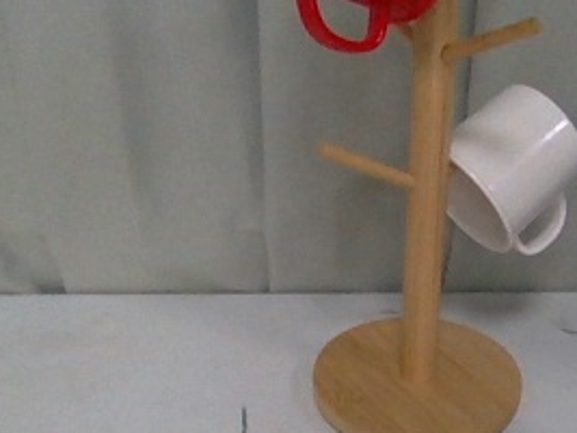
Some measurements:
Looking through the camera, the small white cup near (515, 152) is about 45 cm away.
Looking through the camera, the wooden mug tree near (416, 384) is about 51 cm away.
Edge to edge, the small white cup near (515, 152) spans 7 cm.
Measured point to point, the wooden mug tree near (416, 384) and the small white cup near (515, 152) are 15 cm apart.
